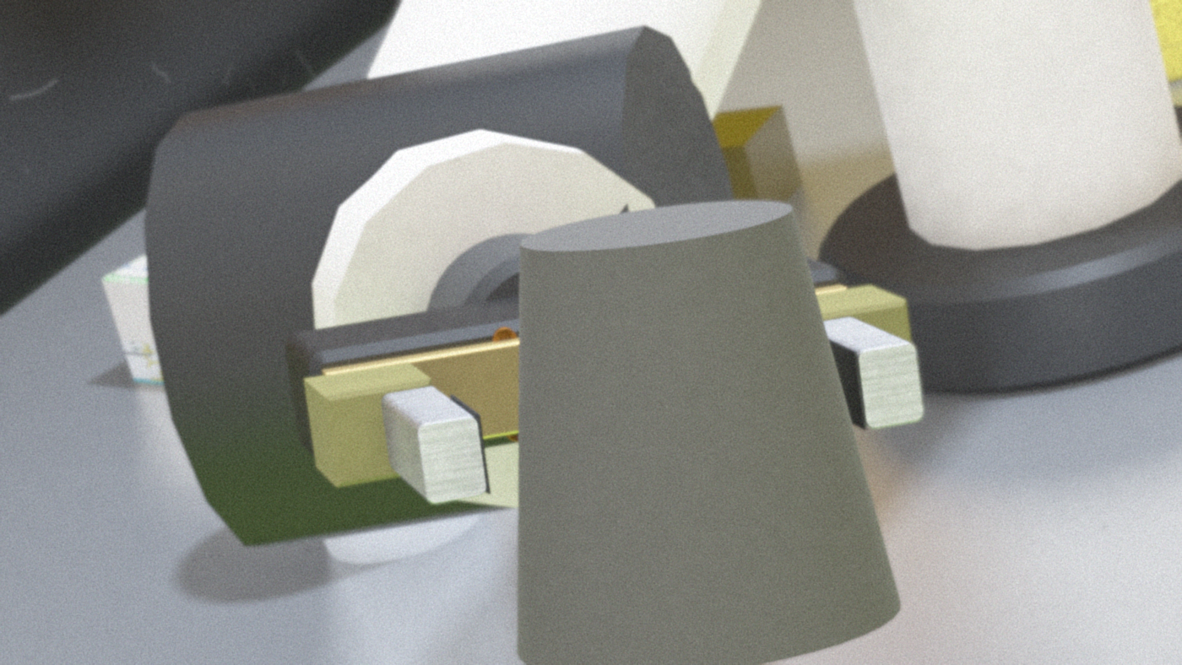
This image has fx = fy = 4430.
(1) Say whether the surface at x=169, y=352 is located less than 0.8 m from the camera that shot this.
Solution: no
(2) What distance separates the cup near x=686, y=447 from the camera?
Solution: Roughly 0.81 m from the viewpoint.
(3) Estimate the true distance between the cup near x=686, y=447 and the surface at x=1097, y=279.
Solution: About 0.46 m, straight-line.
